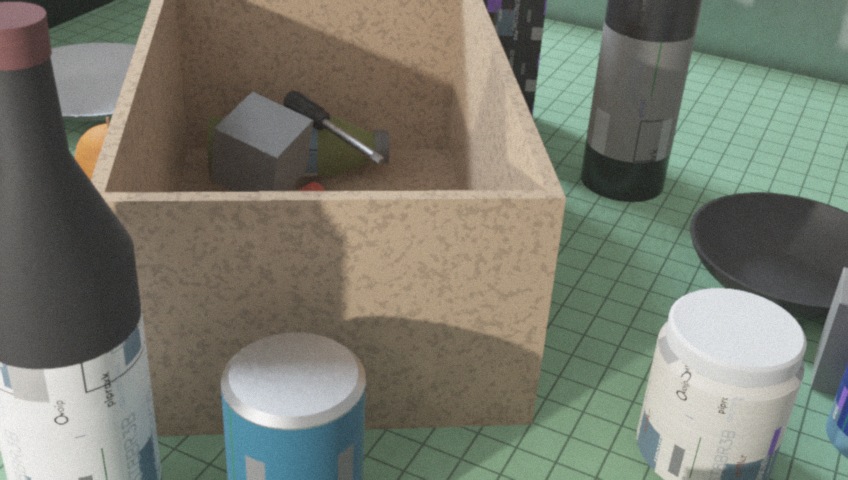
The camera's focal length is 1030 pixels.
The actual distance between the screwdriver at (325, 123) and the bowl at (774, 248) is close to three hundred eighty-seven millimetres.
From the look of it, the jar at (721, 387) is five hundred seventy-two millimetres from the camera.
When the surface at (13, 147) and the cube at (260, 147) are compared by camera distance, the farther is the cube at (260, 147).
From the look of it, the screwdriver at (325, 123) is eight hundred sixty-four millimetres from the camera.
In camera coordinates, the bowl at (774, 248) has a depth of eight hundred forty-eight millimetres.
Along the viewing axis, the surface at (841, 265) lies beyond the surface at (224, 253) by two hundred fifty-six millimetres.
